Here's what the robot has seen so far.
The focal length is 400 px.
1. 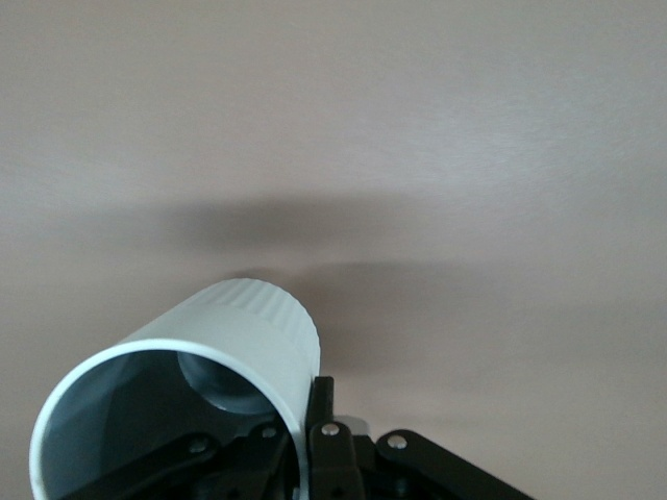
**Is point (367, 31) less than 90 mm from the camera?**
no

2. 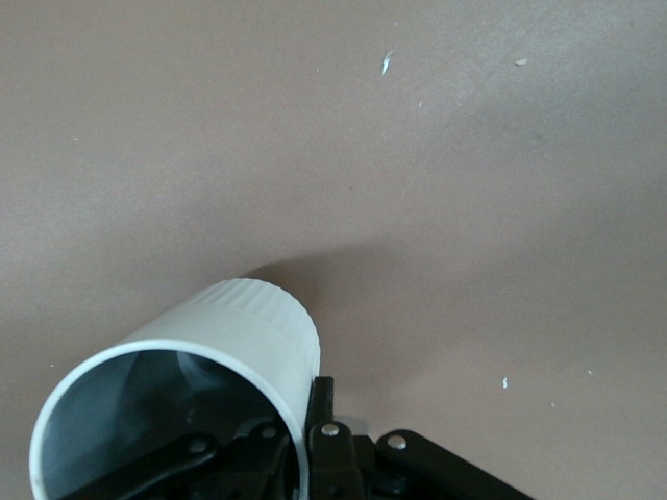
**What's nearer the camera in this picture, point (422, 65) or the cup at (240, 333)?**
the cup at (240, 333)

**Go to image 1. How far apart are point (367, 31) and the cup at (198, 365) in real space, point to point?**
approximately 196 mm

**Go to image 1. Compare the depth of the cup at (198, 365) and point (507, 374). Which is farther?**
point (507, 374)

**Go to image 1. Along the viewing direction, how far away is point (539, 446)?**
approximately 251 mm

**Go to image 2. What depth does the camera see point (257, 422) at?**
approximately 190 mm

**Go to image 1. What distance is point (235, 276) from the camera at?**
approximately 251 mm

